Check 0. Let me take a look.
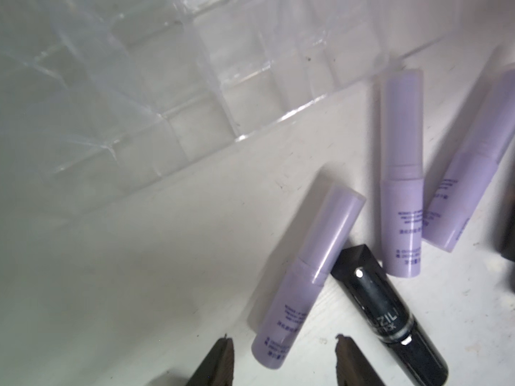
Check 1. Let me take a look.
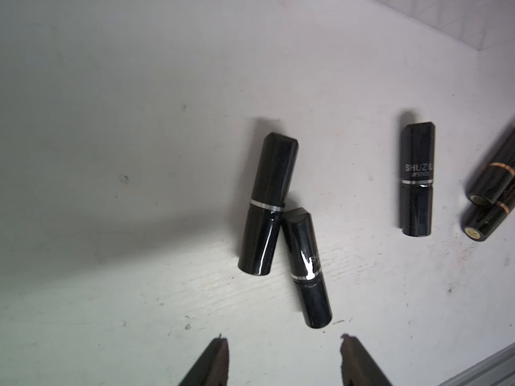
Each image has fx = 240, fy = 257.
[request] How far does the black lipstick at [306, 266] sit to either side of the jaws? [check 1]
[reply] 1.2 cm to the right.
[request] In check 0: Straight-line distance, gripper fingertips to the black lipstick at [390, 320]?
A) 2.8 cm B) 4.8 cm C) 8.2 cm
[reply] B
